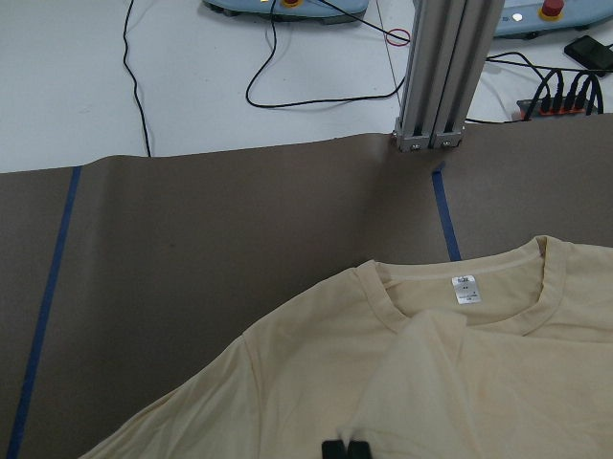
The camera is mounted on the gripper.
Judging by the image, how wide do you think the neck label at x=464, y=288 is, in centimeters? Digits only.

2.1

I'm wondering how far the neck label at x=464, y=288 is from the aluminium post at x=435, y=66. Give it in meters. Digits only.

0.199

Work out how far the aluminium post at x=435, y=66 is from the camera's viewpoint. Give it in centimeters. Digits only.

38.4

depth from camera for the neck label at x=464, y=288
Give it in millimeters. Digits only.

405

